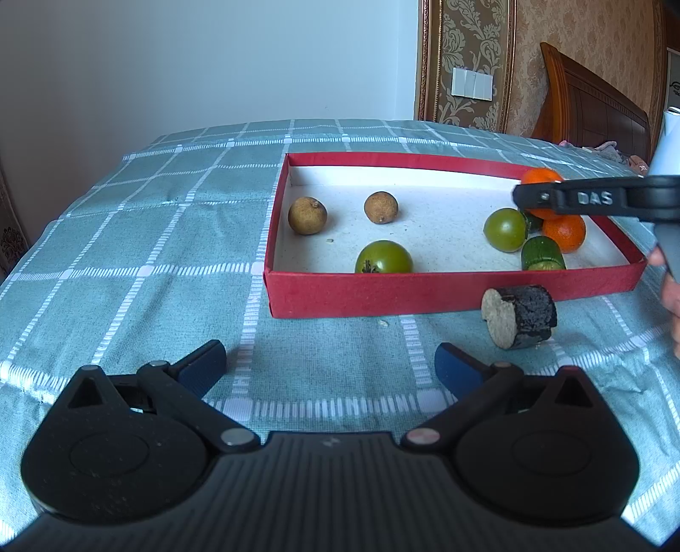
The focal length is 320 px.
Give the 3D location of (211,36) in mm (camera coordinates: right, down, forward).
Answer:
(-291, -566, 579)

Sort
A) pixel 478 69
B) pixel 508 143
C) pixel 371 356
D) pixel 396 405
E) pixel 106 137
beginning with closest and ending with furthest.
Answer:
pixel 396 405, pixel 371 356, pixel 508 143, pixel 106 137, pixel 478 69

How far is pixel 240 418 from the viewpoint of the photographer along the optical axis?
0.126 meters

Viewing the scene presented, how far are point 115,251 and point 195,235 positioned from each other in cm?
7.6

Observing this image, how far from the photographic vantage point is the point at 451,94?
78.4cm

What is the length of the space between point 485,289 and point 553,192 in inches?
2.92

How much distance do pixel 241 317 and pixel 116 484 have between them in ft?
0.462

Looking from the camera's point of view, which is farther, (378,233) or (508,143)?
(508,143)

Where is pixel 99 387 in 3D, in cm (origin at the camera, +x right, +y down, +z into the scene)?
(-6.7, 3.4, 6.9)

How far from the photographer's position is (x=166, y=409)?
2.84 inches

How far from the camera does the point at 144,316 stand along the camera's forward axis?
0.172m

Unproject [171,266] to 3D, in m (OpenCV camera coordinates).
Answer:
(-0.116, -0.002, 0.212)

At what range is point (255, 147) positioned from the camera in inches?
17.33

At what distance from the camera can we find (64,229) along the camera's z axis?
0.861 feet

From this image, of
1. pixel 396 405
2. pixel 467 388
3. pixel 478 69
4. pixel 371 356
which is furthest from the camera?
pixel 478 69

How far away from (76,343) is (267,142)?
0.394 meters

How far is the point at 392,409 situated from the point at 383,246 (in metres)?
0.085

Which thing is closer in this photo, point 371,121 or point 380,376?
point 380,376

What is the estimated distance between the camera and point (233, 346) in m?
0.161

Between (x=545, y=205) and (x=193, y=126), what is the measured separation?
0.797 meters

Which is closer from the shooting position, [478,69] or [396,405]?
[396,405]

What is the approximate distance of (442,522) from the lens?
36 mm

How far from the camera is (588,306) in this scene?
17.7 cm
